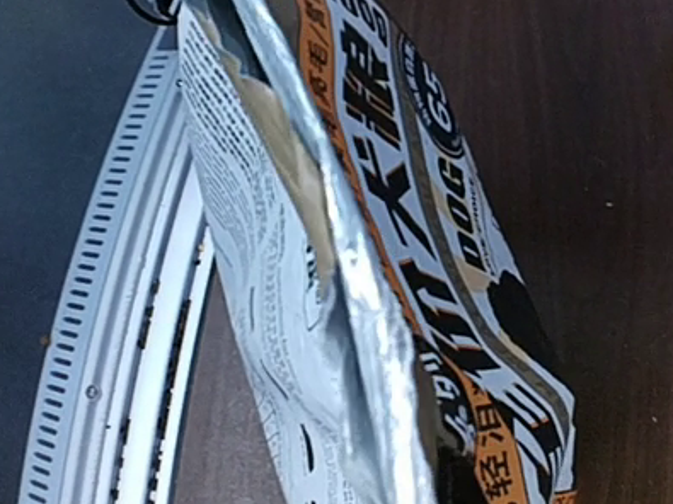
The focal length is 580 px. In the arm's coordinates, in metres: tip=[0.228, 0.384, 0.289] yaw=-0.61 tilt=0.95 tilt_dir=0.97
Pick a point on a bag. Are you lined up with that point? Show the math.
Bag: at (406, 382)
Where the gripper would land if lowered vertically: (433, 482)
Offset right in the picture ≈ -0.002 m
Offset up in the picture ≈ 0.012 m
Picture right, in the arm's axes = (cos(yaw), sin(yaw)) = (cos(-0.61), sin(-0.61)) = (0.820, -0.573)
Picture up, in the arm's axes = (-sin(yaw), cos(yaw)) = (0.573, 0.820)
Move = offset right * picture right + offset up * picture up = -0.002 * (0.820, -0.573) + 0.012 * (0.573, 0.820) = (0.005, 0.011) m
Goal = tip + move = (0.228, 0.384) + (0.005, 0.011) = (0.233, 0.395) m
Distance to move = sqrt(0.005^2 + 0.011^2) = 0.012 m
Lined up (within 0.02 m)? 0.012 < 0.02, so yes
